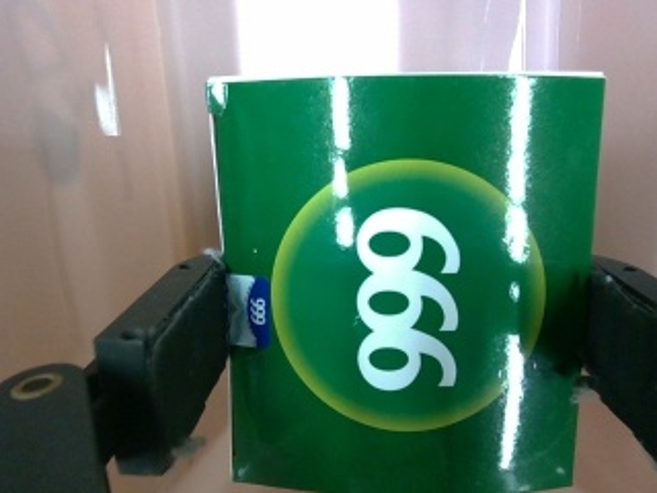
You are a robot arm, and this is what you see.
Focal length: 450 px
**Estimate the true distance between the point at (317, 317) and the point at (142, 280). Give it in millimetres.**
121

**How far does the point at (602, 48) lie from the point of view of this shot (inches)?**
6.1

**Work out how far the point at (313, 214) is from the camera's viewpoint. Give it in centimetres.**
8.3

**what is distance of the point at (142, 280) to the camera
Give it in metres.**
0.184

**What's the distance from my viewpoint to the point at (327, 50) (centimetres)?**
16.2

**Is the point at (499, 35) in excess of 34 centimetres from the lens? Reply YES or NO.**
NO

